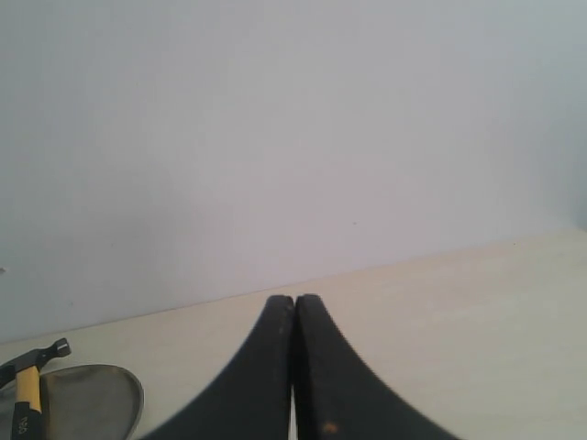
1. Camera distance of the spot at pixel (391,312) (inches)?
22.4
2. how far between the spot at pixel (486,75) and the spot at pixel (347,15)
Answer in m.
0.199
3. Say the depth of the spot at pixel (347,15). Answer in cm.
55.3
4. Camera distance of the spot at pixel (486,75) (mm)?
591
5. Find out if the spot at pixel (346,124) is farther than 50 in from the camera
no
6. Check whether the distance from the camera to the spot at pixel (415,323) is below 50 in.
yes
